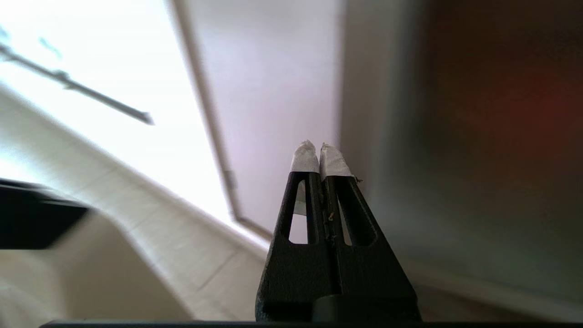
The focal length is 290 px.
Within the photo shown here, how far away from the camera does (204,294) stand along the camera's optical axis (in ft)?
4.511

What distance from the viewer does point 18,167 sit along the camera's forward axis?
218.9 cm

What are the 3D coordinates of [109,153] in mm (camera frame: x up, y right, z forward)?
(82, -1322, 2132)

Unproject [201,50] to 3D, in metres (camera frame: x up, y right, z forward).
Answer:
(0.353, -0.282, 0.913)

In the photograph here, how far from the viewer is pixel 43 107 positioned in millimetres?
2574

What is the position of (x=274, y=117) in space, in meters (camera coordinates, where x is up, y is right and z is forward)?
(0.141, -0.053, 0.880)

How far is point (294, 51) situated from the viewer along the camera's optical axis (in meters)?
0.705

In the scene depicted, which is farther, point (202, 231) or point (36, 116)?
point (36, 116)

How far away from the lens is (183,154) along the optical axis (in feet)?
4.429

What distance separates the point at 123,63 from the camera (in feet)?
4.420

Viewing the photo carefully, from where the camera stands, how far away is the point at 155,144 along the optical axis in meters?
1.497

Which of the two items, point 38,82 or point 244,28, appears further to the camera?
point 38,82

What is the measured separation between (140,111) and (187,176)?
433mm

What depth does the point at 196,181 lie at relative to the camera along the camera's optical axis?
1.449 m

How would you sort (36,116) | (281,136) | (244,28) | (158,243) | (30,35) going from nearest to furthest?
(244,28) < (281,136) < (158,243) < (30,35) < (36,116)

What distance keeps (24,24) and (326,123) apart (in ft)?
7.316

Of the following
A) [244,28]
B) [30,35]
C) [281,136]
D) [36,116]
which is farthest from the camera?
[36,116]

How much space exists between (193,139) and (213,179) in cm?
19.9

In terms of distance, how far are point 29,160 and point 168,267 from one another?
1.686 meters

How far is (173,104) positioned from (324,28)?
74.9 centimetres

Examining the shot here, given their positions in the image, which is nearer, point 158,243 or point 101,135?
point 158,243

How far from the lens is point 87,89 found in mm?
1812

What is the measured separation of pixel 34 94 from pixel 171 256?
2.132 m
